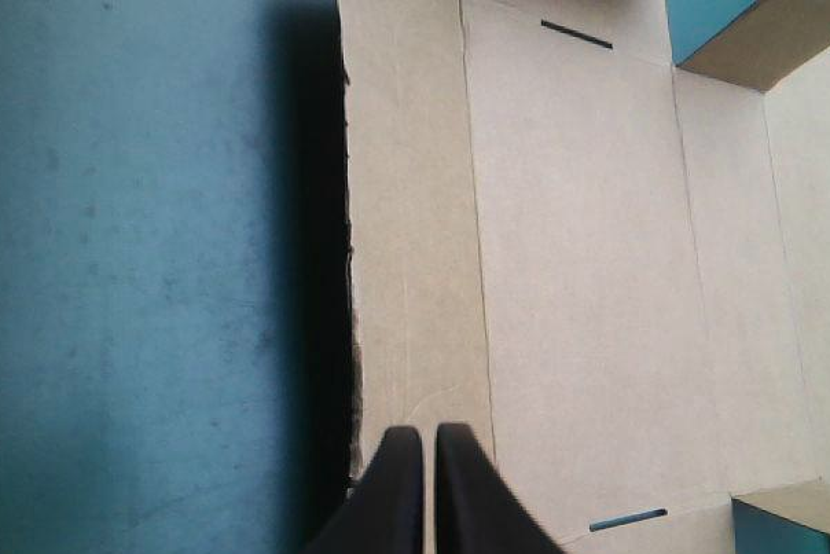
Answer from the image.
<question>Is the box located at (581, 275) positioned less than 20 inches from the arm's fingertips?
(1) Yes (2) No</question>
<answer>(1)</answer>
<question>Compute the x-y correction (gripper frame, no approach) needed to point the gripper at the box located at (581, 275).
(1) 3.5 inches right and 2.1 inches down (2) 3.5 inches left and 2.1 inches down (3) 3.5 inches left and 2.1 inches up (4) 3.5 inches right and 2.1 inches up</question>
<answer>(1)</answer>
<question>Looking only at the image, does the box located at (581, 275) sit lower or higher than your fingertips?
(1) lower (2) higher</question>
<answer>(2)</answer>
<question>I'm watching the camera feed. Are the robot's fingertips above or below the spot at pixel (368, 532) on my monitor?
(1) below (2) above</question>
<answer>(2)</answer>
